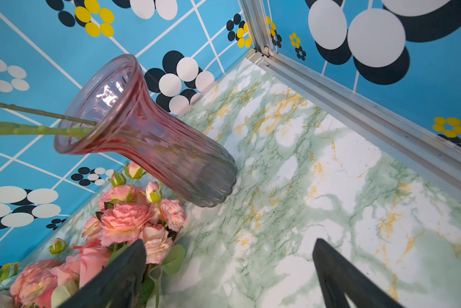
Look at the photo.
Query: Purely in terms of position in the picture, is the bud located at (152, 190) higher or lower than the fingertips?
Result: higher
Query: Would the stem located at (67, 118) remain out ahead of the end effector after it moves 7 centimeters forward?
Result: yes
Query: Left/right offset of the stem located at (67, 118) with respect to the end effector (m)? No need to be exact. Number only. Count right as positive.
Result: -0.15
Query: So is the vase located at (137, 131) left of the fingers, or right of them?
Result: left
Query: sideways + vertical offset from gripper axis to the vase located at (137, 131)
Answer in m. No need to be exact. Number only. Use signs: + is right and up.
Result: [-0.08, 0.03]
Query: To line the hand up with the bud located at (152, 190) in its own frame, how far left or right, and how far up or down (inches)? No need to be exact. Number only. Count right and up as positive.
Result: [-5, -4]
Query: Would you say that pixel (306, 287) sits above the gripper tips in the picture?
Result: no
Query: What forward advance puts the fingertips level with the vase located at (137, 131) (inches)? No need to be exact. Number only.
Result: 3
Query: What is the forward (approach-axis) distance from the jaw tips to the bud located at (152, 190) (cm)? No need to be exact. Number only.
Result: 16
